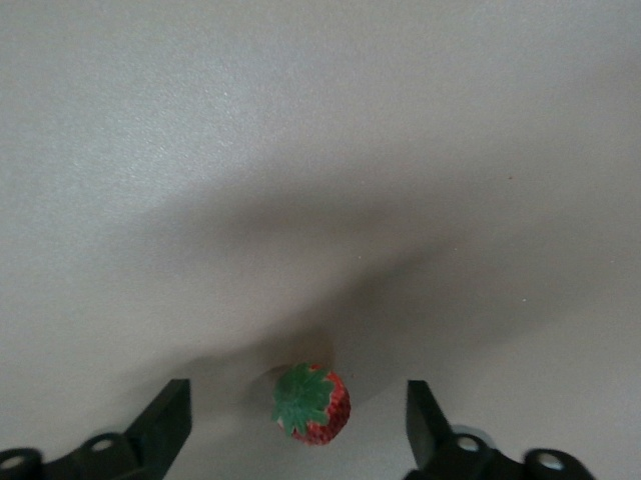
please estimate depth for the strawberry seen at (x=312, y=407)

15.4 cm.

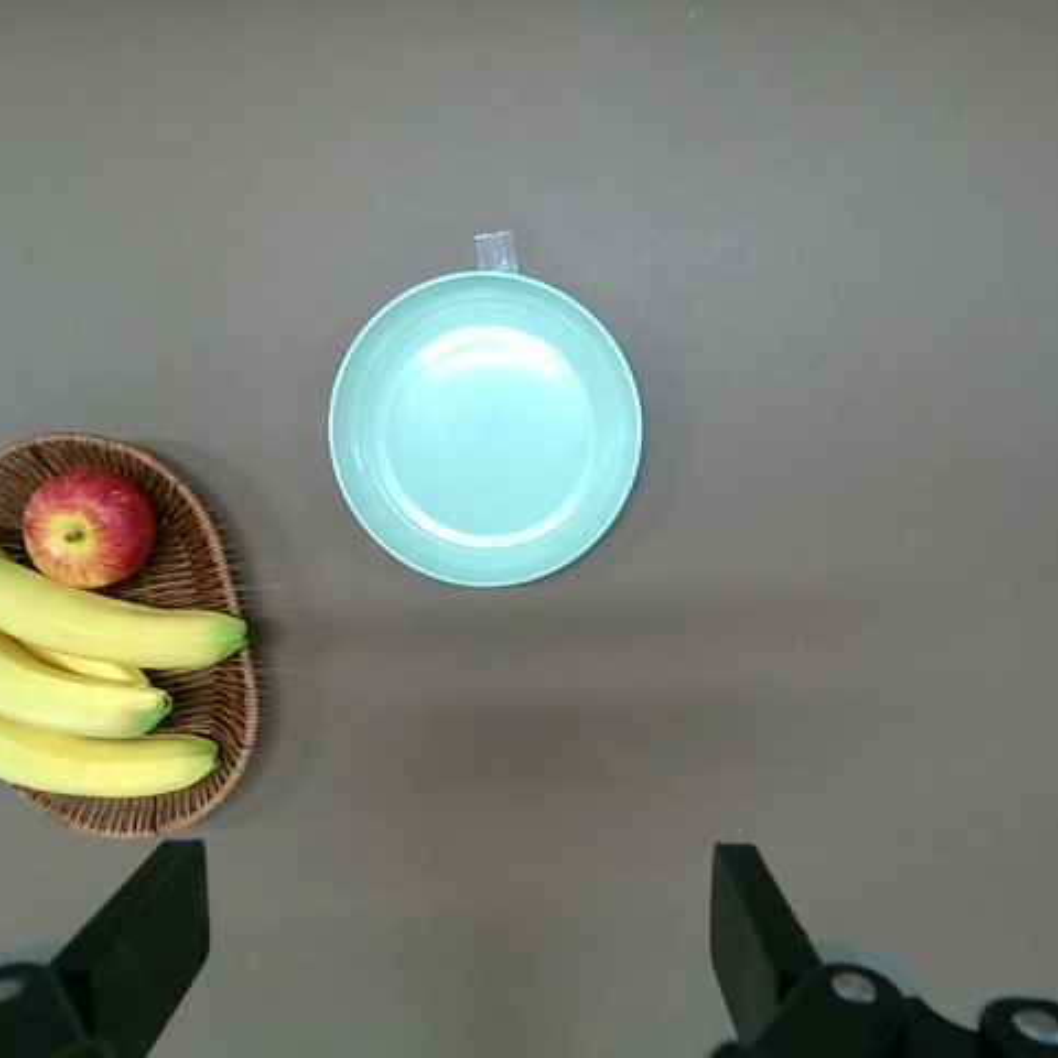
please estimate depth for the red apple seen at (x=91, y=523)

53.0 cm.

